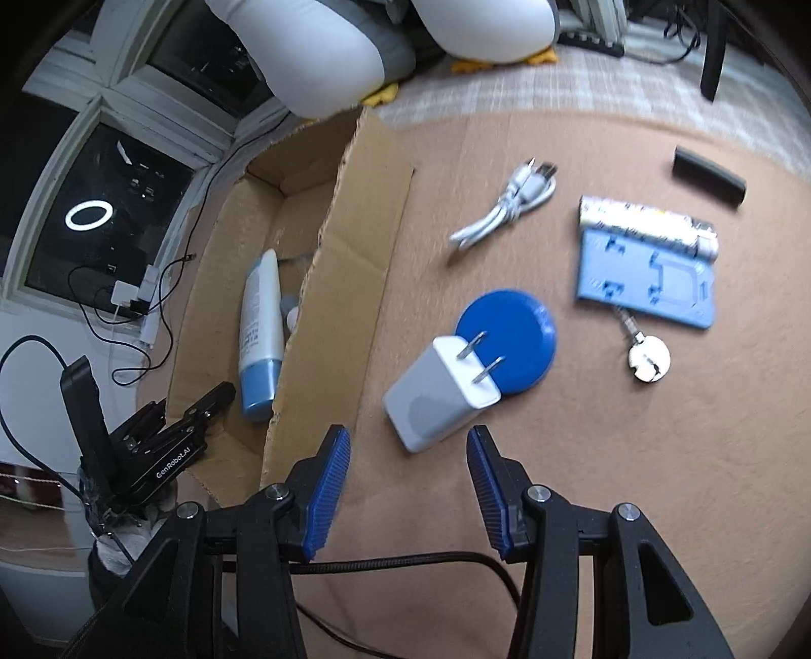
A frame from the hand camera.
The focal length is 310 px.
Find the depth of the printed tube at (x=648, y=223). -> 112 mm
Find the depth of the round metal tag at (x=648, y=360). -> 111 mm
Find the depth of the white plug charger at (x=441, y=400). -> 128 mm
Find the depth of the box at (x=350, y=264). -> 156 mm
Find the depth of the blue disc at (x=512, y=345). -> 137 mm
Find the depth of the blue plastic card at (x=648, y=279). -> 114 mm
